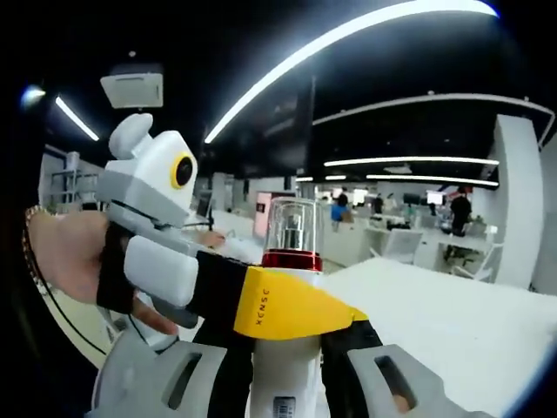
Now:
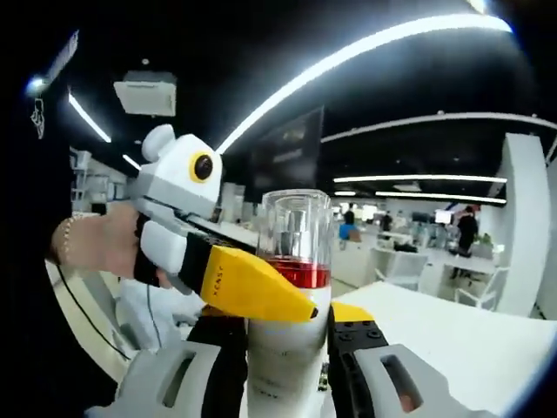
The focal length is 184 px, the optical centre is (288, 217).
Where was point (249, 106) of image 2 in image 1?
[237, 91]
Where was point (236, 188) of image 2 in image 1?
[225, 178]
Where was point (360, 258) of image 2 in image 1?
[354, 238]
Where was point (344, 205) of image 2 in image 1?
[335, 190]
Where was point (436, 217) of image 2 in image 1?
[428, 198]
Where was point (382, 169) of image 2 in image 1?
[373, 151]
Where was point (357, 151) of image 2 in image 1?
[347, 133]
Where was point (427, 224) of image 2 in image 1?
[419, 205]
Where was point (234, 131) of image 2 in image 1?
[223, 117]
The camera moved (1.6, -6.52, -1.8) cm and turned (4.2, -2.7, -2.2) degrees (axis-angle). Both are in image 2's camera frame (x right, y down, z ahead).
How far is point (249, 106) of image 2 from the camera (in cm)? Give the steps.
Match in image 1: (237, 91)
Lens distortion: too large to triangulate
Depth by eye ≈ 257.4 cm
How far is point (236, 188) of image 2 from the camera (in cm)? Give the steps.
Match in image 1: (225, 178)
Lens distortion: small
With the camera's turn undone = (225, 178) rotated by (-4.2, 2.7, 2.2) degrees = (237, 190)
Shift in y = 190 - 188 = 2 px, too small to triangulate
Depth by eye ≈ 571.8 cm
